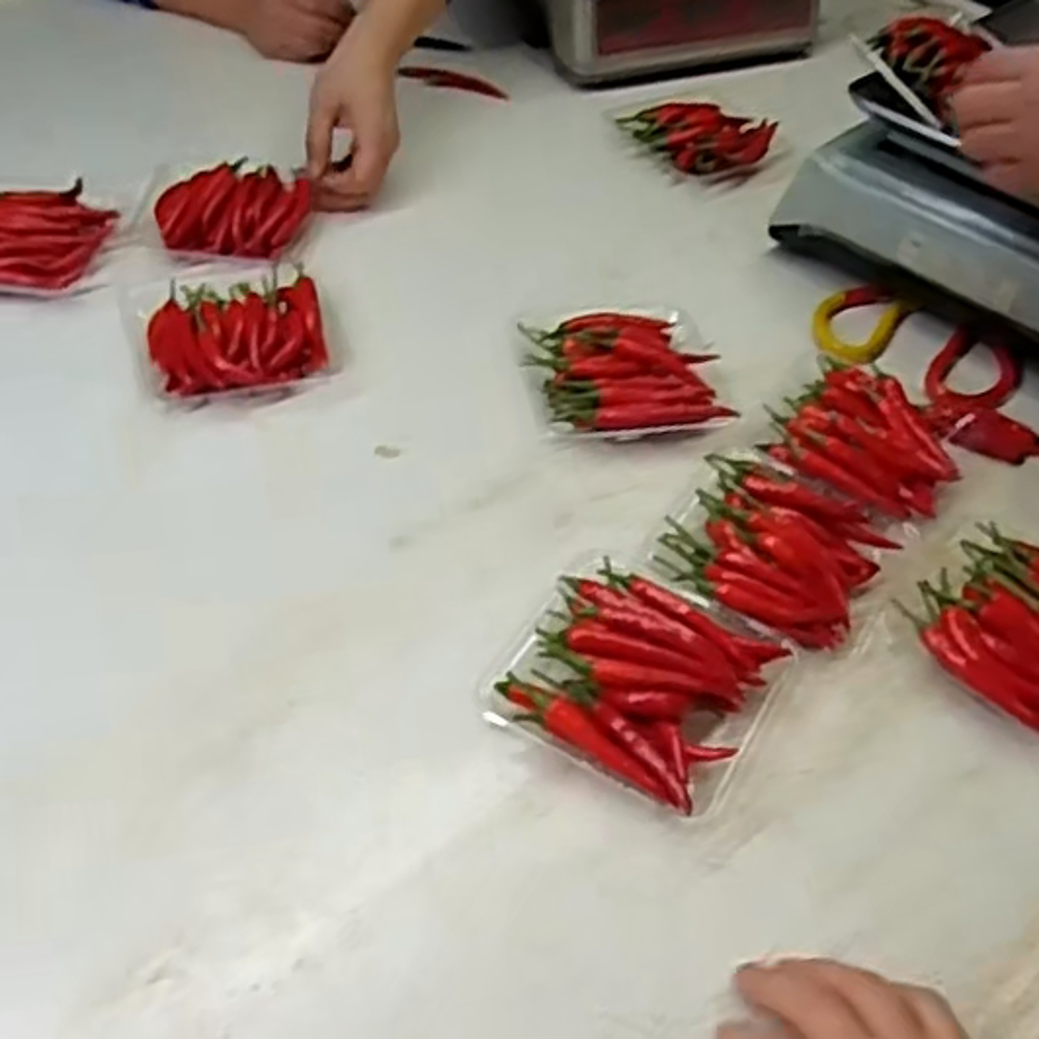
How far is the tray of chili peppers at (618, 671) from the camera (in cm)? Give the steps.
Endpoints: (531, 629), (745, 738)
Physical span: about 11.8 cm
Span in pixels = sqrt((745 - 531)^2 + (738 - 629)^2) = 240 px
Focal length: about 1100 px
Distance from the camera = focal length * physical span / span in pixels = 1100 * 11.8 / 240 = 54.1 cm
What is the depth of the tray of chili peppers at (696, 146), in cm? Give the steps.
Endpoints: (615, 119), (763, 162)
Physical span: about 13.5 cm
Span in pixels = sqrt((763 - 615)^2 + (162 - 119)^2) = 154 px
Distance from the camera = focal length * physical span / span in pixels = 1100 * 13.5 / 154 = 96.4 cm
